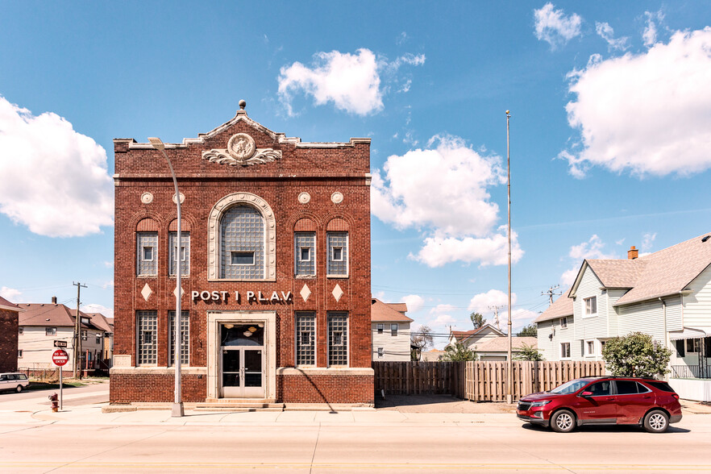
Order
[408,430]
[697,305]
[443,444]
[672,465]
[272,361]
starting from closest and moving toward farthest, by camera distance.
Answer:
[672,465], [443,444], [408,430], [272,361], [697,305]

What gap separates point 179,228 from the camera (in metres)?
20.7

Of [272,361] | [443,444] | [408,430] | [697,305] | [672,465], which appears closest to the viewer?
[672,465]

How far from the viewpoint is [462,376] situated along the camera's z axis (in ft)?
85.7

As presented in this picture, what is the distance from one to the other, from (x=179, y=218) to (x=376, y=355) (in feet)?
155

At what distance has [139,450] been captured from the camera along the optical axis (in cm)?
1323

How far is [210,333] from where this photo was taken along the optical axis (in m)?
22.7

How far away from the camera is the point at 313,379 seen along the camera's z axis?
2244cm

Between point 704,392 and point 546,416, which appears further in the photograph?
point 704,392

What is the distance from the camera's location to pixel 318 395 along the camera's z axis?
2242 centimetres

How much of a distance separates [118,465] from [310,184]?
14.2 metres

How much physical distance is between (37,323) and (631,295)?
6439cm

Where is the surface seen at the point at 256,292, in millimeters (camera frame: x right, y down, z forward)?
(-4006, 2240, 22938)

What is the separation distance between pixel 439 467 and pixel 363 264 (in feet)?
40.9

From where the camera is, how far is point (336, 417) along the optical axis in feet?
65.5

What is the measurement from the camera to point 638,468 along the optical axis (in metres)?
11.2

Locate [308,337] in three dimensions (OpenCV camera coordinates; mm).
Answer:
(-1916, 4077, 22969)

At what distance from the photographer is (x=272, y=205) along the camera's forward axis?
23438mm

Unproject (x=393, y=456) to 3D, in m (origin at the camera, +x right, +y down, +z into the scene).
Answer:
(0.84, 4.83, 12.44)

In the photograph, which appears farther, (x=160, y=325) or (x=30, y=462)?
(x=160, y=325)

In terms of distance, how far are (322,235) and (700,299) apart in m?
18.7

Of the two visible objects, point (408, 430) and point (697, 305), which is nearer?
point (408, 430)

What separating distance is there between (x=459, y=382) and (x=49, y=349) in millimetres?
58362
